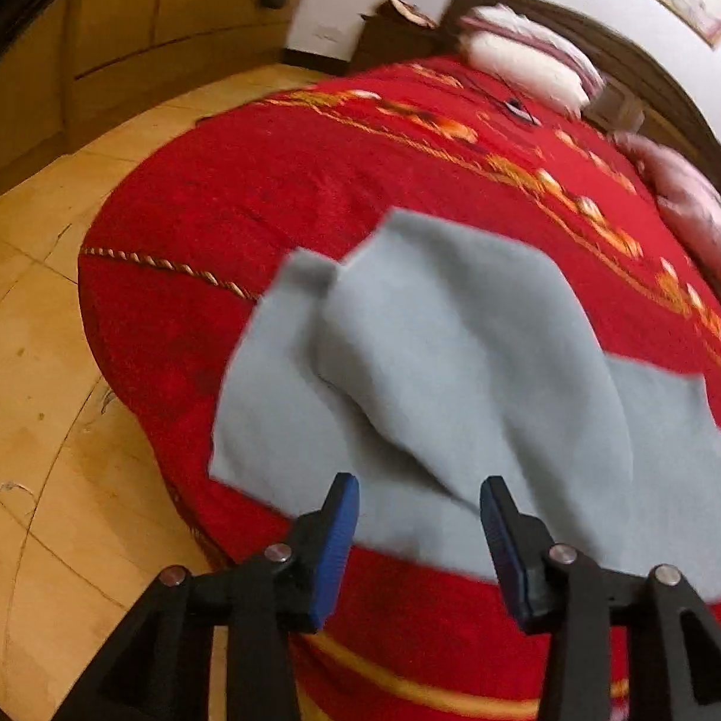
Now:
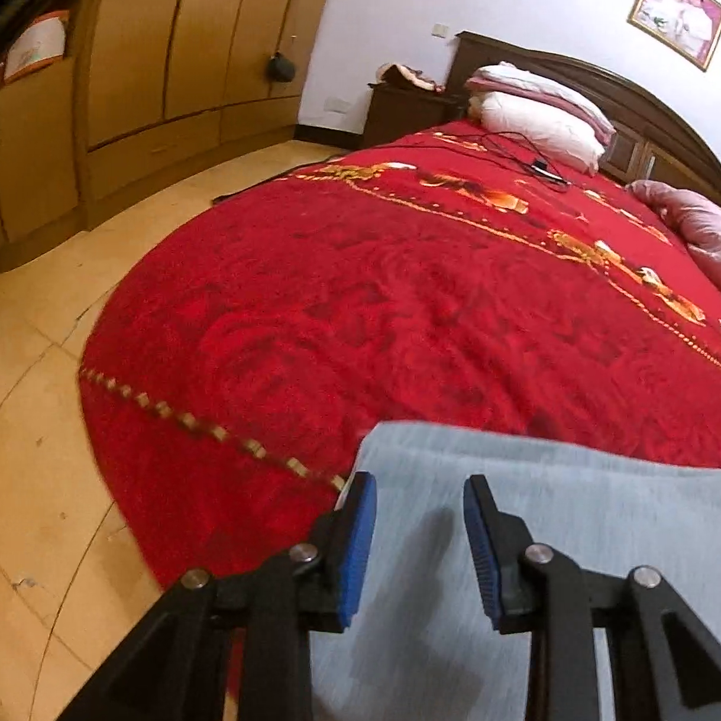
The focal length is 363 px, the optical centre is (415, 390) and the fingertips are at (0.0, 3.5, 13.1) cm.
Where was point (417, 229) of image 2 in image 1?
[361, 145]
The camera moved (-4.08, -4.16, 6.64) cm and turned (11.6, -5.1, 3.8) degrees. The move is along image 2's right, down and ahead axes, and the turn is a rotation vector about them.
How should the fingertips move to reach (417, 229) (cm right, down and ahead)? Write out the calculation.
Same point in image 1: (361, 145)
Lens distortion: too large to triangulate
Depth ≈ 28.1 cm
Right of the camera ≈ 0.2 cm
Down from the camera ≈ -13.4 cm
From the fingertips = (right, down, depth) - fingertips = (0.2, -13.4, 28.1) - (0.0, 3.5, 13.1) = (0.2, -16.9, 15.0) cm
Between the fingers? no
